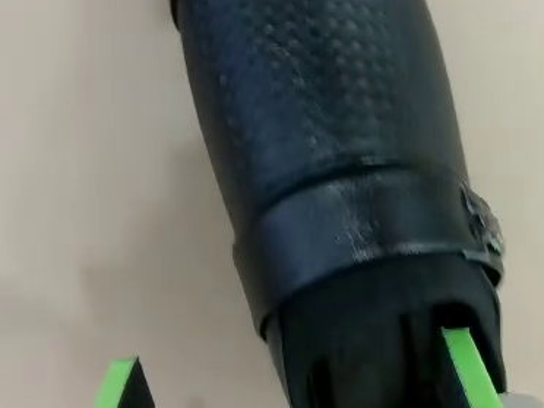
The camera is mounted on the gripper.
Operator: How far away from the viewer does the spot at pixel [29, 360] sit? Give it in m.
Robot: 0.216 m
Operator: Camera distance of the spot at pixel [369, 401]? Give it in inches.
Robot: 5.4 in
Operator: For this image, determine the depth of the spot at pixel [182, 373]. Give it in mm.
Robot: 224 mm
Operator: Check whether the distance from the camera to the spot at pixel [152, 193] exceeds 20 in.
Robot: no
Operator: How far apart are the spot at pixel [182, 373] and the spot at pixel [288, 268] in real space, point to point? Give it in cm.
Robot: 12.2 cm
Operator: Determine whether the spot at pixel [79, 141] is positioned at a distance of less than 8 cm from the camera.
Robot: no
